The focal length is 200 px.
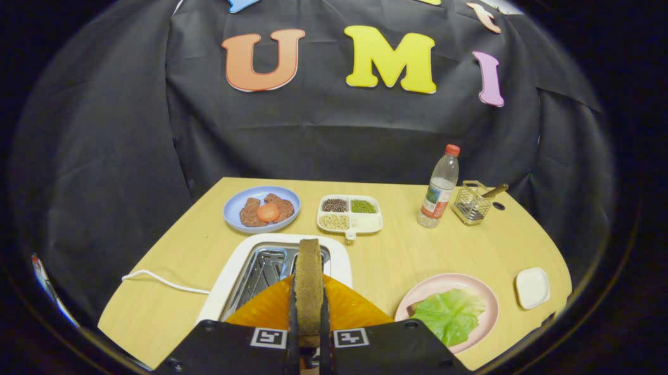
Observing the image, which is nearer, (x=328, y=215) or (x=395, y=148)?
(x=328, y=215)

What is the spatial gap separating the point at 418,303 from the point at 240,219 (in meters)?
0.43

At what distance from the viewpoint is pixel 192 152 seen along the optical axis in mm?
681

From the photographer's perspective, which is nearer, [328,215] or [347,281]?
[347,281]

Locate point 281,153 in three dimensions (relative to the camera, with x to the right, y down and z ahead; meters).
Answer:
(-0.196, -0.145, 0.740)

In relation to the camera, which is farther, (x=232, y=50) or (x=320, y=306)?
(x=232, y=50)

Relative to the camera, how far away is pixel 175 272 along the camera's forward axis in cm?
27.2

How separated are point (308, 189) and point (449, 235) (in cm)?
44.9

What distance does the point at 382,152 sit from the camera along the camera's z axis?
0.76 meters

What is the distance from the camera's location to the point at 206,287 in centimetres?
26.5

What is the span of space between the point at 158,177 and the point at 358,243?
0.75 metres

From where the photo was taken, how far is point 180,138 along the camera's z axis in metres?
0.63

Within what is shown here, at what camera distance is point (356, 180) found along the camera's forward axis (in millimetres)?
811

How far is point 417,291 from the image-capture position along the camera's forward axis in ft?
0.92

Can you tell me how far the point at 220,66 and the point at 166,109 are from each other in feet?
0.94

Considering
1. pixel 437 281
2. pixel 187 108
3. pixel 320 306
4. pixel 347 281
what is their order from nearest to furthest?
1. pixel 320 306
2. pixel 347 281
3. pixel 437 281
4. pixel 187 108

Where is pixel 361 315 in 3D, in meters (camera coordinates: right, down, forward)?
(0.016, 0.073, 0.082)

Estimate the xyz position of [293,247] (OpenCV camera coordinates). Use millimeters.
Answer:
(-41, 71, 198)

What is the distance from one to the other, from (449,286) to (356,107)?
678mm

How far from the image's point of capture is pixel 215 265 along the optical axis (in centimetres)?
31.8

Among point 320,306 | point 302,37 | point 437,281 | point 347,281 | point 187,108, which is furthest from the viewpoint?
point 187,108

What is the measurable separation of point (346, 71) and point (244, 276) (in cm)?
74.3

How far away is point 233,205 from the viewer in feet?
1.64
